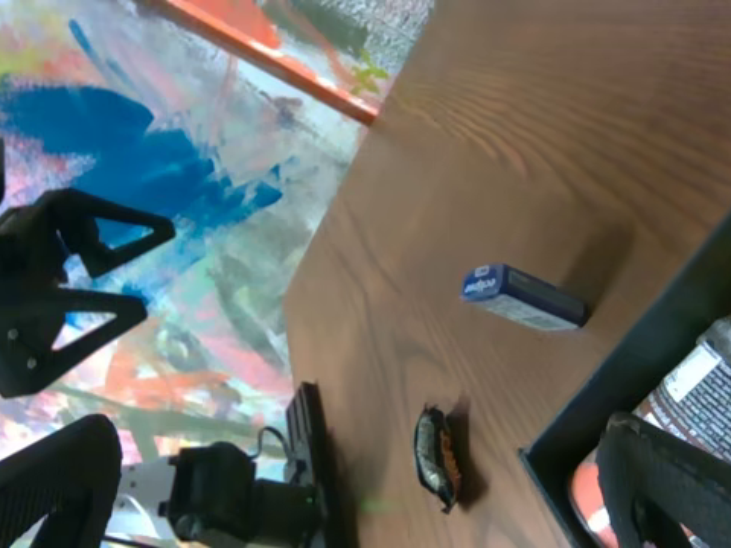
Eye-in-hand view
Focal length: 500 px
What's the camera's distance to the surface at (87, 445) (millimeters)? About 84mm
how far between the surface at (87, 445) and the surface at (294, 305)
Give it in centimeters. About 85.6cm
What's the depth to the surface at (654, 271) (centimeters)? About 30.0cm
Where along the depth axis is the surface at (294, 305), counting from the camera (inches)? About 36.8in
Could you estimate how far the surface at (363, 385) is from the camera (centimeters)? About 58.1cm
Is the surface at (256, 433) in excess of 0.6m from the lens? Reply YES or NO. YES
